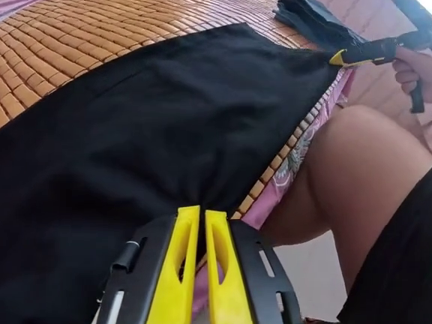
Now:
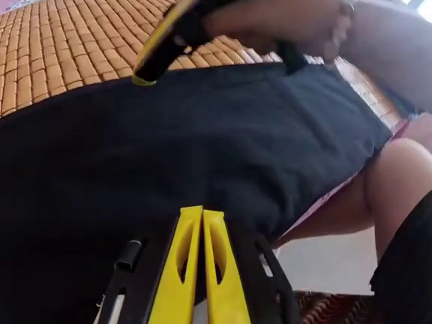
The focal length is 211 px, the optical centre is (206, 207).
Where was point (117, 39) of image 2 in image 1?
out of view
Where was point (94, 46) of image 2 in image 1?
out of view
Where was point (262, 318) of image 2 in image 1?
on the gripper
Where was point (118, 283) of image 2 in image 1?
on the gripper
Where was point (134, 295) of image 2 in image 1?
on the gripper
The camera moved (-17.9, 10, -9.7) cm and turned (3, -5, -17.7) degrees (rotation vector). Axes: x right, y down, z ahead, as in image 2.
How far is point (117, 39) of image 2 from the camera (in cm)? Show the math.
In image 1: out of view, so can't triangulate
Depth by eye ≈ 33.0 cm
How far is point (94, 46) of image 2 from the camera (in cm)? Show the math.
In image 1: out of view, so can't triangulate
Depth by eye ≈ 30.8 cm
